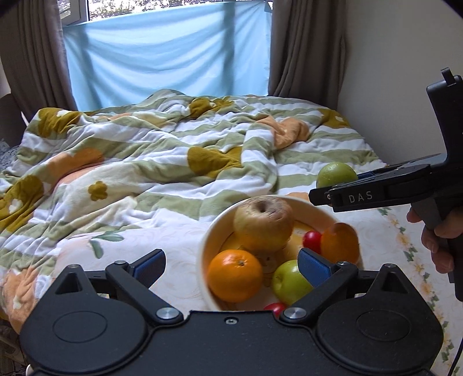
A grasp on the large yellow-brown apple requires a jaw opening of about 0.068 meters.
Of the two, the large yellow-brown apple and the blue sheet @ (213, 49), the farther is the blue sheet.
